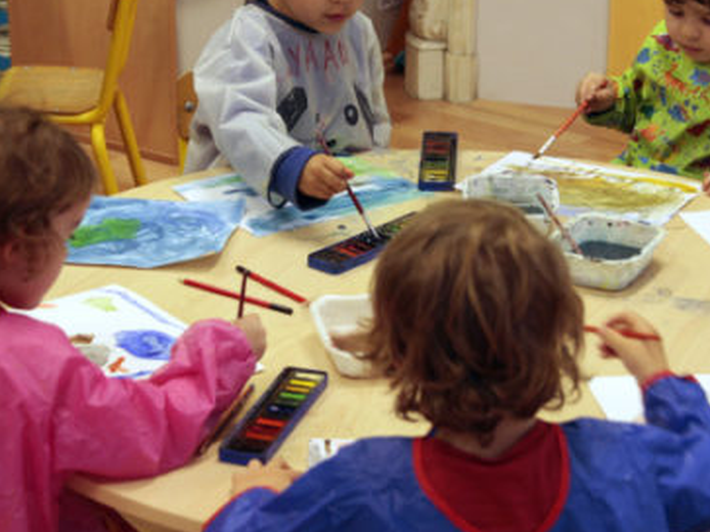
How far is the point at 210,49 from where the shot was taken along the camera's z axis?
2425 millimetres

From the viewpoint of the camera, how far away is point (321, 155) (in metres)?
2.13

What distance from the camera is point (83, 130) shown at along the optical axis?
3.92 metres

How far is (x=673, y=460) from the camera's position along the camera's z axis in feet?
4.73

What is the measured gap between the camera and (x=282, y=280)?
1.97 meters

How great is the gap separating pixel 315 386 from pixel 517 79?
306cm

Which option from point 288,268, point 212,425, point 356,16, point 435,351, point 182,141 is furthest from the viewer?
point 182,141

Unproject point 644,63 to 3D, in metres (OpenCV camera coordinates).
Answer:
(0.53, -0.37, 2.72)

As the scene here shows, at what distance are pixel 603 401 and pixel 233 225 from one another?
0.67 meters

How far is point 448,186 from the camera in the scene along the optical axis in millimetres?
2304

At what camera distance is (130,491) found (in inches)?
59.2

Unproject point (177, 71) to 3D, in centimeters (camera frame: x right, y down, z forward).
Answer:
(-48, -52, 397)

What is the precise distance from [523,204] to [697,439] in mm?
735

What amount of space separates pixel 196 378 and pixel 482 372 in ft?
1.39

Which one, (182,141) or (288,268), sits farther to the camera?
(182,141)

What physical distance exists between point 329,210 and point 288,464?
73 cm

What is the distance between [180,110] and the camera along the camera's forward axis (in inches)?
120

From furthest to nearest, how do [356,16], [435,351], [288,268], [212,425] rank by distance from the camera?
[356,16]
[288,268]
[212,425]
[435,351]

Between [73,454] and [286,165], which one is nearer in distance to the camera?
[73,454]

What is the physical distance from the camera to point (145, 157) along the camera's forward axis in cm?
416

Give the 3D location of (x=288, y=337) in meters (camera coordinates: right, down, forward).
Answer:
(-0.08, 0.09, 1.82)

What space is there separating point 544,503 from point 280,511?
0.80ft

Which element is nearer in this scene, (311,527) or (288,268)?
(311,527)
